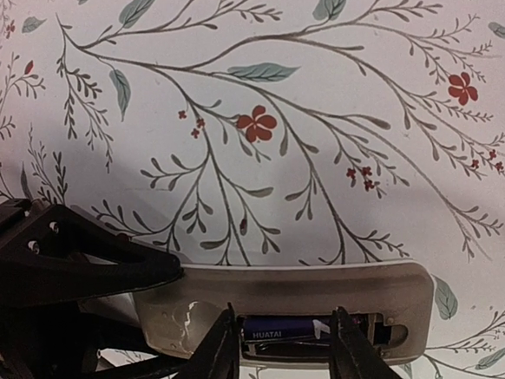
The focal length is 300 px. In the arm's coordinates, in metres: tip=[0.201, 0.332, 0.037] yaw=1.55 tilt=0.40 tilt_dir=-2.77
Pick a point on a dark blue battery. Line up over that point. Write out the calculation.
Dark blue battery: at (283, 328)
Going straight down, the gripper lands at: (286, 307)
Offset right in the image ≈ -0.001 m
Offset up in the image ≈ -0.008 m
Image right, in the arm's axes = (cos(yaw), sin(yaw)) = (cos(1.55), sin(1.55)) = (0.021, 1.000)
Image up, in the arm's axes = (-sin(yaw), cos(yaw)) = (-1.000, 0.021)
Move = offset right * image right + offset up * image up = -0.001 * (0.021, 1.000) + (-0.008) * (-1.000, 0.021) = (0.008, -0.001) m
New position = tip + move = (0.201, 0.332) + (0.008, -0.001) = (0.209, 0.331) m
Distance to move = sqrt(0.008^2 + (-0.001)^2) = 0.008 m
Lined up before the move (within 0.02 m)? 0.008 < 0.02, so yes
